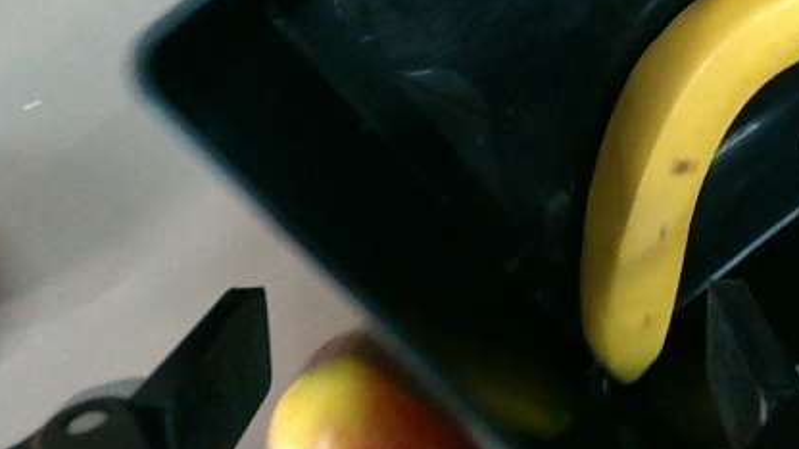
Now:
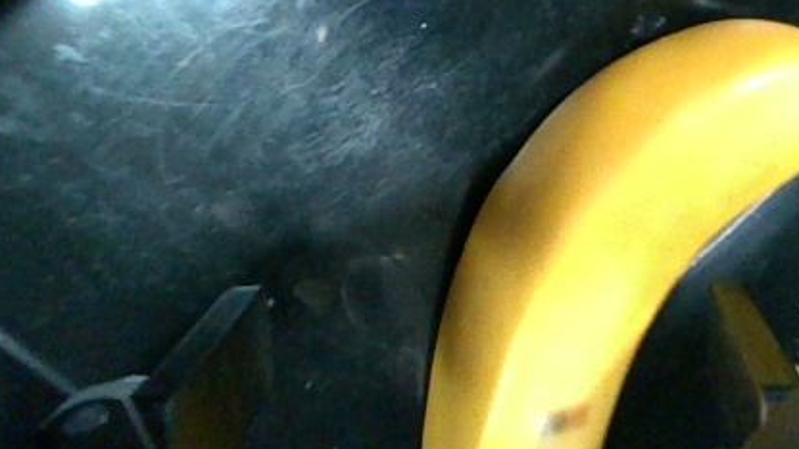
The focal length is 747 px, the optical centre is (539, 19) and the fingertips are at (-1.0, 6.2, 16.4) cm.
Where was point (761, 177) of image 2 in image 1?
[795, 49]
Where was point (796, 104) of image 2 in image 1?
out of view
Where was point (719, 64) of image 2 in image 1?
out of view
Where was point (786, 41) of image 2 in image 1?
out of view
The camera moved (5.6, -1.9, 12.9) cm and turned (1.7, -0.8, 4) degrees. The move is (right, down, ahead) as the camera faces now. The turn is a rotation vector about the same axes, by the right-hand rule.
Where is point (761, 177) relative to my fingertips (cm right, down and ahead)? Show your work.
Match in image 1: (795, 49)
Lens distortion: small
Corrected for the turn = (795, 49) rotated by (-1.7, 0.8, -4) degrees = (809, 53)
Disparity in y = 53 − 177 = -124 px
Pixels from centre = 53 − 19 = 34 px
Depth = (focal length × move down − pixels from centre × move ahead) ÷ disparity = (747 × (-1.9) − 34 × 12.9) ÷ (-124) = (-1419.3 − 438.6) ÷ (-124) = -1857.9 ÷ (-124) = 15.0 cm
Right of the camera = (x − centre x) × depth ÷ focal length = (761 − 539) × 15.0 ÷ 747 = 4.5 cm
Down from the camera = (y − centre y) × depth ÷ focal length = (177 − 19) × 15.0 ÷ 747 = 3.2 cm
From the fingertips = (right, down, depth) − fingertips = (4.5, 3.2, 15.0) − (-1.0, 6.2, 16.4) = (5.5, -3.0, -1.4) cm
Between the fingers? no
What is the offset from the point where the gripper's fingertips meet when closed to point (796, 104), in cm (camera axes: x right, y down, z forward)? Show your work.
Match in image 1: out of view, so can't triangulate
Estimated depth ≈ 14.5 cm
Right of the camera = (x − centre x) × depth ÷ focal length = (796 − 539) × 14.5 ÷ 747 = 5.0 cm
Down from the camera = (y − centre y) × depth ÷ focal length = (104 − 19) × 14.5 ÷ 747 = 1.6 cm
From the fingertips = (right, down, depth) − fingertips = (5.0, 1.6, 14.5) − (-1.0, 6.2, 16.4) = (6.0, -4.6, -1.9) cm
Between the fingers? no
